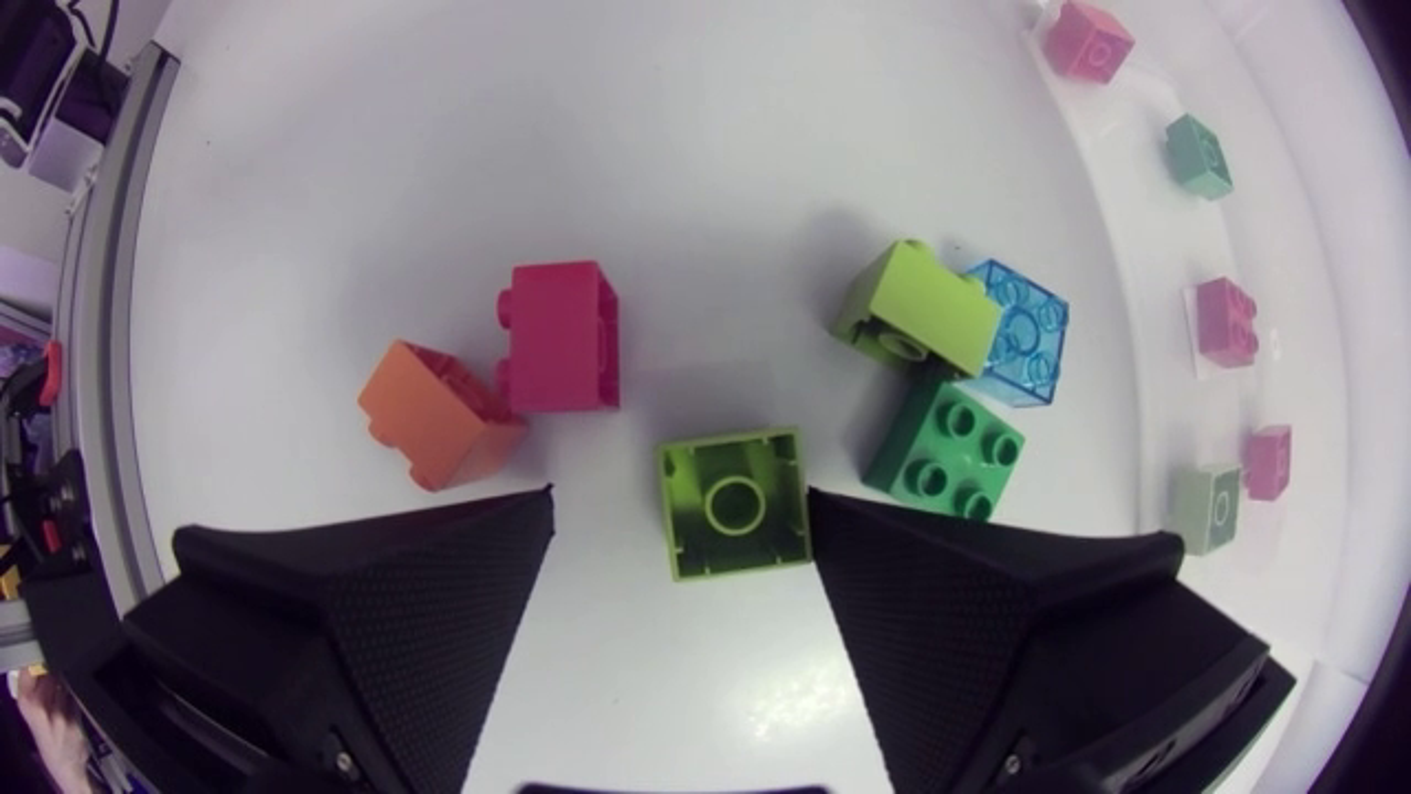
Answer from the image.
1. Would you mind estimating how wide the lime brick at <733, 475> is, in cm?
3.2 centimeters.
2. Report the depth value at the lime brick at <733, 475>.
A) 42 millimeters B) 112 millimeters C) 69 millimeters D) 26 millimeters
B
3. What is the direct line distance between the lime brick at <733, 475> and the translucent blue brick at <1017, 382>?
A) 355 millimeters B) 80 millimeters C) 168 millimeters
B
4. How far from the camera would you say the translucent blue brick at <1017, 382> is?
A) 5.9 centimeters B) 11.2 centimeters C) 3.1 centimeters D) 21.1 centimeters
B
